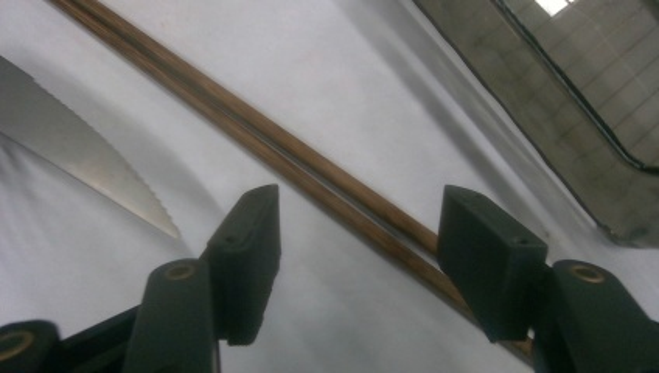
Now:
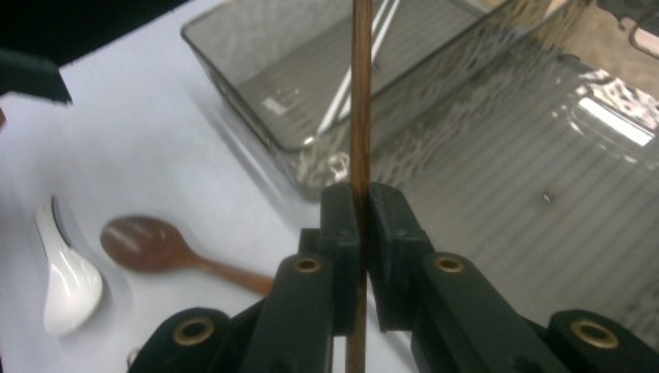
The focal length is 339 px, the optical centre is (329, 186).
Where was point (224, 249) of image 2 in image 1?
out of view
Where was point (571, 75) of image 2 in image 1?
out of view
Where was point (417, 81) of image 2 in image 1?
out of view
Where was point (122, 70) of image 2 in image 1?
out of view
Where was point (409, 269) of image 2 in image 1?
on the gripper
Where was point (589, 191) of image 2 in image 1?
out of view
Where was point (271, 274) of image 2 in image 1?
out of view
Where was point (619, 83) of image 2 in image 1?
out of view
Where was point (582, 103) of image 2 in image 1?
out of view
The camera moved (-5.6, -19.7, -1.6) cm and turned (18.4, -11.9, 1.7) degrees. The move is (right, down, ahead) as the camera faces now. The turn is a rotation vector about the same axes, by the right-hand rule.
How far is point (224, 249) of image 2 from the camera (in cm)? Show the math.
Match in image 1: out of view, so can't triangulate
Depth by eye ≈ 25.2 cm
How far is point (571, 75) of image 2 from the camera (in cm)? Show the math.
Match in image 1: out of view, so can't triangulate
Depth by eye ≈ 28.3 cm
